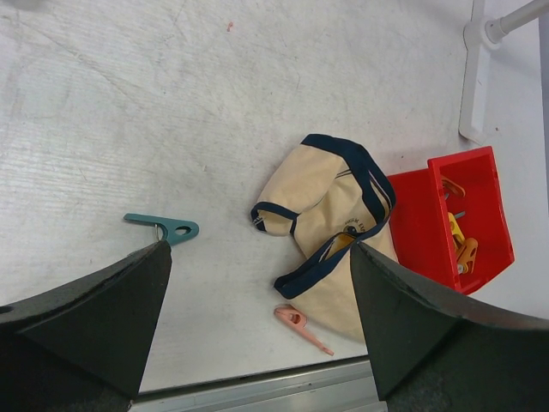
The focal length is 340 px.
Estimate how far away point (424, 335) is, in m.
0.077
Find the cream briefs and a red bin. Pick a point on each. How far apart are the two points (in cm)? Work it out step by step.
Cream briefs: at (330, 232), depth: about 32.7 cm
Red bin: at (446, 223), depth: about 33.4 cm
Difference in the image plane: about 11.8 cm
Depth difference = 33.4 - 32.7 = 0.7 cm
Total distance = sqrt(difference in the image plane^2 + depth difference^2) = sqrt(11.8^2 + 0.7^2) = 11.8 cm
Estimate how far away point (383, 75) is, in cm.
42.1
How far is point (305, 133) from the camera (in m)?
0.355
